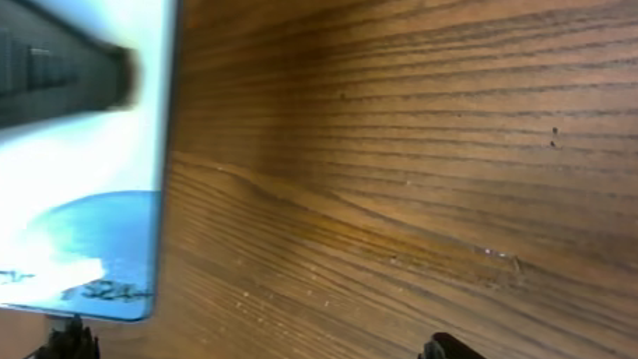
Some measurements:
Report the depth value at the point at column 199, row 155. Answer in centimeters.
Around 32.2 cm.

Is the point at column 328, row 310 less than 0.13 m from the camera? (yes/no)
no

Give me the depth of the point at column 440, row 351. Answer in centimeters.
Approximately 9.1 cm.

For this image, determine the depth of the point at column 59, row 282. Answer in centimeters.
It's roughly 16.2 cm from the lens.

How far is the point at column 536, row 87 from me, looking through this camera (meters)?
0.206 m or so.

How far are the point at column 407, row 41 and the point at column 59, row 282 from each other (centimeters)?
Just about 19.4 cm.

